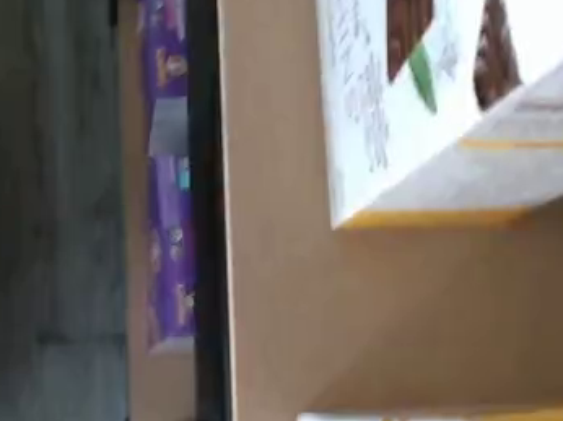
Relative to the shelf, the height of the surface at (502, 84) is 12.3 cm.
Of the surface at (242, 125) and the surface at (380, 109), the surface at (242, 125) is lower.
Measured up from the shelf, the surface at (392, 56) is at 7.4 cm.
